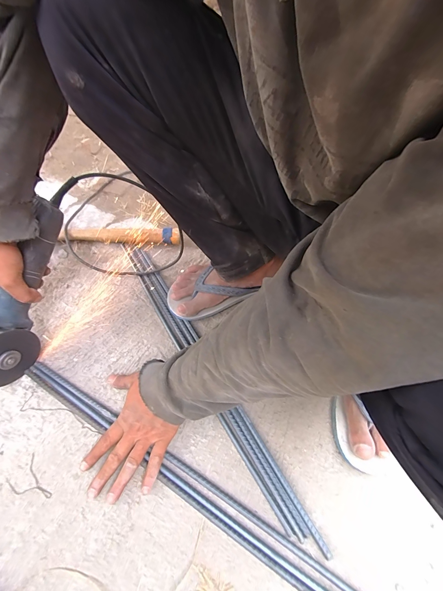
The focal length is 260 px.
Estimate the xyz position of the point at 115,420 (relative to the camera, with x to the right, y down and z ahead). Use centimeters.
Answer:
(-15.7, 18.6, 38.9)

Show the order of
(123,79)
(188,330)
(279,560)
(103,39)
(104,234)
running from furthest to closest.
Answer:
(104,234)
(188,330)
(279,560)
(123,79)
(103,39)

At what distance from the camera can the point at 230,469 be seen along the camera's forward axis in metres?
0.38

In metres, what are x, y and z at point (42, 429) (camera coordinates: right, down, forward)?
(-0.274, 0.206, 0.402)

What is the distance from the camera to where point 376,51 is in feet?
0.36

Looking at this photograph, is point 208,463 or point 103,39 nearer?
point 103,39

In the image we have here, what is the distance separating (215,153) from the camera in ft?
0.91

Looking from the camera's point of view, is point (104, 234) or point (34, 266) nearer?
point (34, 266)

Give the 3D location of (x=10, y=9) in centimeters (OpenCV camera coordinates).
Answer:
(-17.4, -23.6, 21.6)

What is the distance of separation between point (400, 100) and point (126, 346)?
476mm

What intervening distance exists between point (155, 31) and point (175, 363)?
1.050ft

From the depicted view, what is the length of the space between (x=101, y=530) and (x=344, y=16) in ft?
1.73

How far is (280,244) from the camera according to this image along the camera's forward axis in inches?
14.28

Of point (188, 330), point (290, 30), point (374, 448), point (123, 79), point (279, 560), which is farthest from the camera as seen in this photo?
point (188, 330)

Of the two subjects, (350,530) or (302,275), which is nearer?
(302,275)

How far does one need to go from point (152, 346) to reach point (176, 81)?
1.265 feet

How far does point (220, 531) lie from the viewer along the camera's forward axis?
1.112 feet

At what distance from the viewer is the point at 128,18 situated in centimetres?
20.1

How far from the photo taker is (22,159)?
0.30 meters

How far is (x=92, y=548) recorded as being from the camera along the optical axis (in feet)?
1.08

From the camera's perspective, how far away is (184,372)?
304mm

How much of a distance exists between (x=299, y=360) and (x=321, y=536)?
317mm

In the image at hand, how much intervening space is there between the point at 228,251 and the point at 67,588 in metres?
0.48
